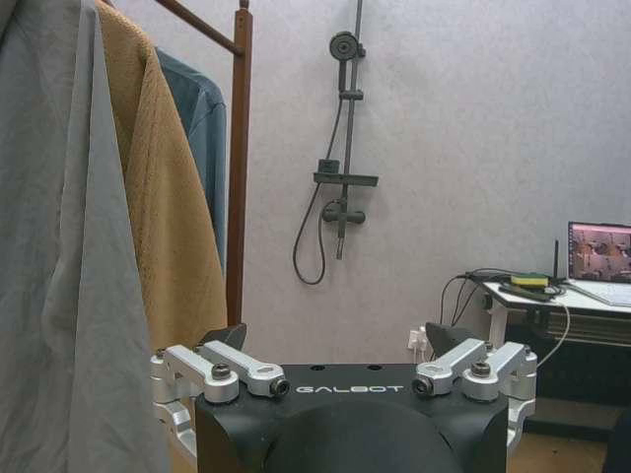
[request] I'm trying to tell which is farther from the camera, the clothes rack at 236,177 or the surface at 348,88.
[reply] surface at 348,88
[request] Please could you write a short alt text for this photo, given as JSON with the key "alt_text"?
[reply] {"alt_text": "A robot gripper facing a pale wall with a shower fixture, with hanging clothes on the left and a laptop on a desk at the right."}
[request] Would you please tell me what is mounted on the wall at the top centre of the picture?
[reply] A shower head on a rail
[request] Need depth of the garment at 202,123 from the camera. [metres]
[reply] 0.59
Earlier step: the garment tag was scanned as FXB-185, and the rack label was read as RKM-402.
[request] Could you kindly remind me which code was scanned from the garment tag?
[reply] FXB-185
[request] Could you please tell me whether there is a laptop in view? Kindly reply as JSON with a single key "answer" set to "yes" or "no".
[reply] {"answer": "yes"}
